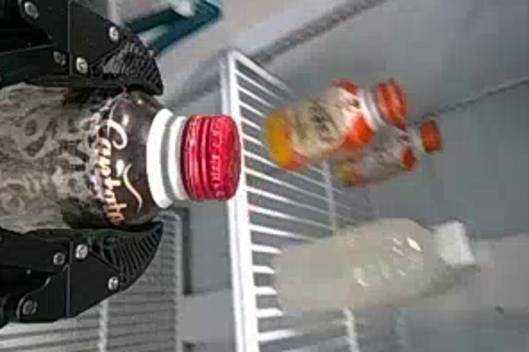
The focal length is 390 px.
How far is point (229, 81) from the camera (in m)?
0.364
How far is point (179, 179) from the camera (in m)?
0.166
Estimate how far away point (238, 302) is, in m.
0.284
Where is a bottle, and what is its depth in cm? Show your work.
Location: (320, 129)
Edge pixels: (269, 152), (400, 91)
Apparent span = √((400 - 269)² + (152 - 91)²) = 145 px
Physical span ≈ 13.0 cm
Depth = focal length · physical span / apparent span = 390 · 13.0 / 145 = 35.0 cm
